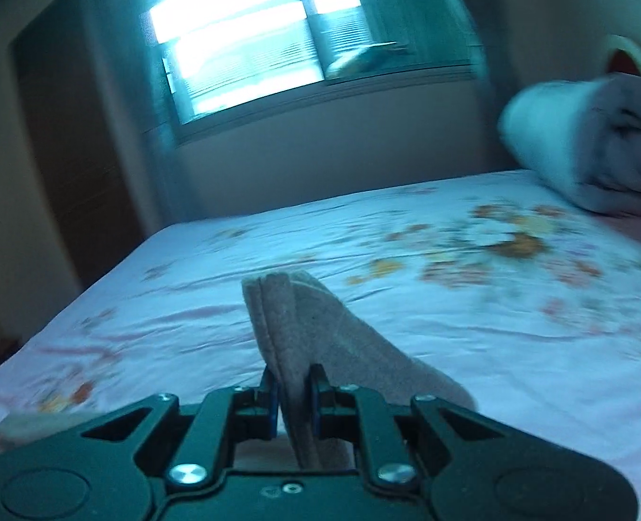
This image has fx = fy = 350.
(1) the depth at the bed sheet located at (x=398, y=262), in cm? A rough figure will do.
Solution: 65 cm.
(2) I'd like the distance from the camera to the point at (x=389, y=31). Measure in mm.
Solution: 1622 mm.
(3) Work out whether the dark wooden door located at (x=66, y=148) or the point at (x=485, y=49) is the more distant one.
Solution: The dark wooden door located at (x=66, y=148).
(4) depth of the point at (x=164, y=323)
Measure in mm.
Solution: 633 mm.
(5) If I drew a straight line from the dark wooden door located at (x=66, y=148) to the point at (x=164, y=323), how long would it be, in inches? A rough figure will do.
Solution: 78 in.
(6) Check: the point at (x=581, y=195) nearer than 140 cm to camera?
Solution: Yes.
